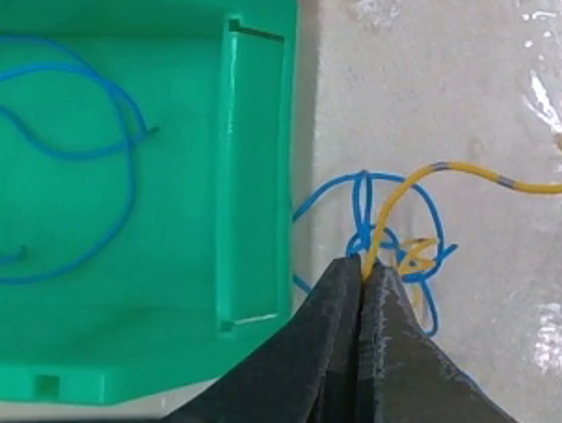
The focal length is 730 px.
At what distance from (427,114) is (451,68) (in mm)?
19

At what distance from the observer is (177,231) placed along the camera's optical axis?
0.907 feet

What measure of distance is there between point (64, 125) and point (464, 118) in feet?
0.482

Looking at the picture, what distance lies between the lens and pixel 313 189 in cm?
26.9

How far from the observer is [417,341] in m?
0.100

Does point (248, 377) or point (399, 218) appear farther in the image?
point (399, 218)

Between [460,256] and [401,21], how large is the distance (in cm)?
8.9

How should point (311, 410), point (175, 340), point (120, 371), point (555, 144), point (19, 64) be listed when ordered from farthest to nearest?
point (19, 64) > point (555, 144) > point (175, 340) > point (120, 371) > point (311, 410)

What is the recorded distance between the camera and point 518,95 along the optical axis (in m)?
0.256

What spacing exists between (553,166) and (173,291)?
14.7 cm

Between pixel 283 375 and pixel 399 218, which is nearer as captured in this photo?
pixel 283 375

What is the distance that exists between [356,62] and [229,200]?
0.076 m

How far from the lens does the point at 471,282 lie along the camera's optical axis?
262 millimetres

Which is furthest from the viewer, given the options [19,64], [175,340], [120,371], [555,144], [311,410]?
[19,64]

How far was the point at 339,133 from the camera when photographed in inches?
10.51

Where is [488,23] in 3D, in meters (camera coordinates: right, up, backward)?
(0.076, 0.069, -0.256)

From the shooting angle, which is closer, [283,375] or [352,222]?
[283,375]

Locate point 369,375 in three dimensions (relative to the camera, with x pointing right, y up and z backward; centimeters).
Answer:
(1.1, -2.0, -9.1)

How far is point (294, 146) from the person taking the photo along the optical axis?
269mm

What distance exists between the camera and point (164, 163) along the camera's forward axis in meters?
0.276

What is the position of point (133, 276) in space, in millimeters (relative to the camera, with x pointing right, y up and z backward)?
(-53, -23, -279)

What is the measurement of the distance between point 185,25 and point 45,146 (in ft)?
0.242

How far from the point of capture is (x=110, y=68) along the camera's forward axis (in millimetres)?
277
